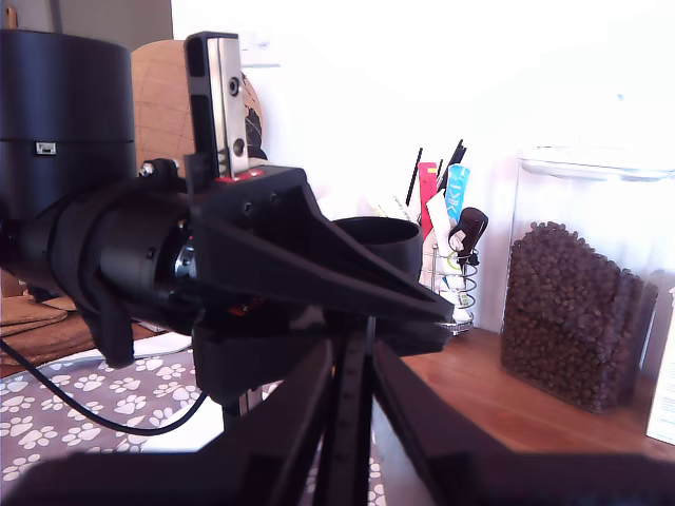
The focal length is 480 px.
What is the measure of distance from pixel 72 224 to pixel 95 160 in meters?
0.029

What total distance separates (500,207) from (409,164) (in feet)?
0.478

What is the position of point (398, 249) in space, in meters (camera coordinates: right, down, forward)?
(0.021, -0.002, 0.185)

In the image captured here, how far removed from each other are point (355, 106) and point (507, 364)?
433 mm

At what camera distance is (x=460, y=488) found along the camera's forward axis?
61 millimetres

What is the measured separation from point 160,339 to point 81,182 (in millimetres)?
485

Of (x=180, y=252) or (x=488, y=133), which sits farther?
(x=488, y=133)

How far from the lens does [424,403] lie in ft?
0.309

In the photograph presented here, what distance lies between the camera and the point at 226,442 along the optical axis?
80 millimetres

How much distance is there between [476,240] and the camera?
0.615 m

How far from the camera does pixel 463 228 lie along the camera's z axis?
1.999 ft

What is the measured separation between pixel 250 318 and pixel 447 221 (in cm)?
47.3

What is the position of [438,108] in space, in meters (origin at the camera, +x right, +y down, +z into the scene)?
(0.130, -0.205, 0.664)

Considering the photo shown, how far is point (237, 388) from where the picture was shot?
161 millimetres

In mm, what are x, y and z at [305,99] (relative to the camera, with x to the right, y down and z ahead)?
(-65, -257, 786)

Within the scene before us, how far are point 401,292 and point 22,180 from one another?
155mm

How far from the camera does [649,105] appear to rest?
0.528 meters

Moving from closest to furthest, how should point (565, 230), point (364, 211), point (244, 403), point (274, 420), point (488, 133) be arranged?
1. point (274, 420)
2. point (244, 403)
3. point (565, 230)
4. point (488, 133)
5. point (364, 211)

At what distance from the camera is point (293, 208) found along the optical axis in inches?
7.16

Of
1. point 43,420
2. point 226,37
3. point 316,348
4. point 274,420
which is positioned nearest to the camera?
point 274,420

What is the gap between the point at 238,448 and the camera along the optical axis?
0.077 m

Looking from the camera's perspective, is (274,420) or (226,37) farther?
(226,37)

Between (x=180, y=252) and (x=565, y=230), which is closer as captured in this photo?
(x=180, y=252)
